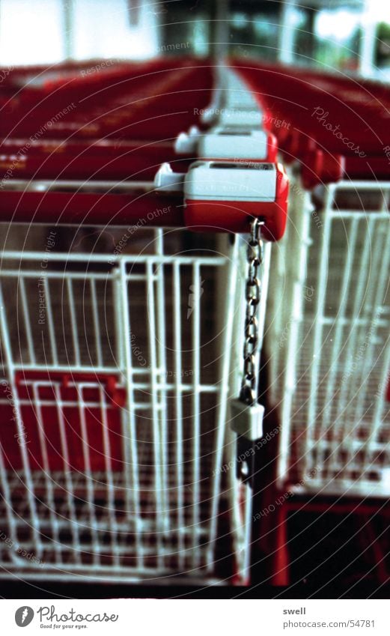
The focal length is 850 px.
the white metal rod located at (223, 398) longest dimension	45.2 cm
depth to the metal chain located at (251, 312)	97.6 cm
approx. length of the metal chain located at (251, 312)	21.2 cm
